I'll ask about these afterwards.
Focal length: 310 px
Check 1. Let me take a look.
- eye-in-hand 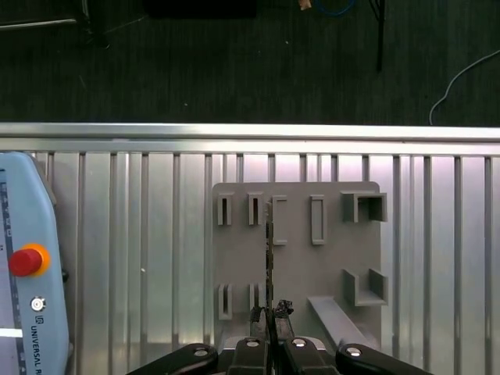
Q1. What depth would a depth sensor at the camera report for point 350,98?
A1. approximately 118.4 centimetres

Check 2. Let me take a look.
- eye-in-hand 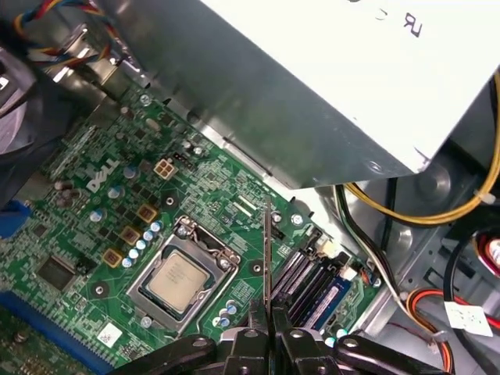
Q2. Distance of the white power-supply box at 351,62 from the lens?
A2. approximately 7.6 centimetres

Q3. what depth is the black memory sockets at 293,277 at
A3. approximately 21.2 centimetres

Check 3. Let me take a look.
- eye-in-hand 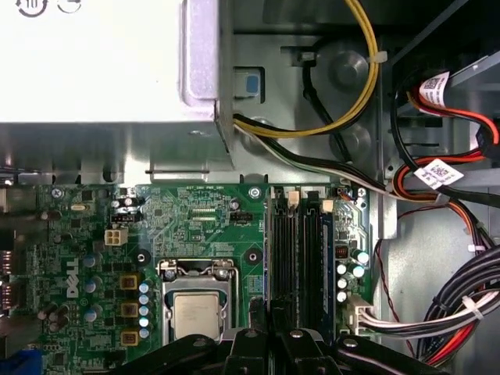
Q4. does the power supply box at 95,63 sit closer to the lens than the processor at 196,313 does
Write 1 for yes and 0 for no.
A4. 1

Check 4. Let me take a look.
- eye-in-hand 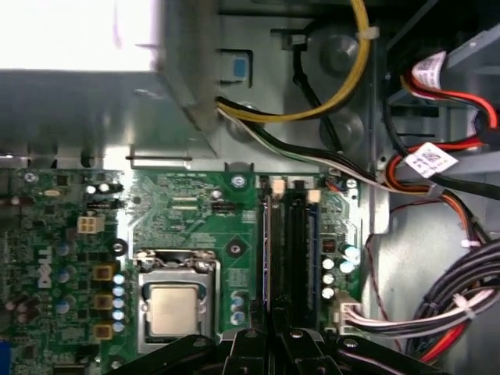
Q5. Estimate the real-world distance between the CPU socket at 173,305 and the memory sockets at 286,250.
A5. approximately 7.9 centimetres

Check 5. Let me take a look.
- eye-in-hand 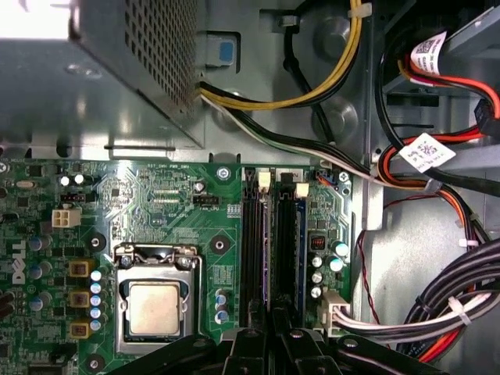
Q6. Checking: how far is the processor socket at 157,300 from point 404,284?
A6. approximately 16.3 centimetres

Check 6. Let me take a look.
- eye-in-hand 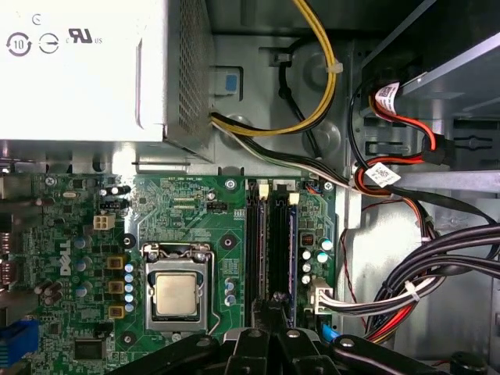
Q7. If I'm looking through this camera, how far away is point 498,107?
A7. approximately 19.7 centimetres

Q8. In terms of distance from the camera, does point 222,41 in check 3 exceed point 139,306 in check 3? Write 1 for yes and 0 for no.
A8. 0

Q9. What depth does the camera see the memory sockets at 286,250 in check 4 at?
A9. approximately 19.0 centimetres

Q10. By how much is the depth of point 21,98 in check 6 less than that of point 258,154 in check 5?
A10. 11.2 centimetres

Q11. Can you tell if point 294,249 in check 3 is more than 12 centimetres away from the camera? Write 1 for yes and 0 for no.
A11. 1

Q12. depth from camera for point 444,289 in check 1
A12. approximately 38.6 centimetres

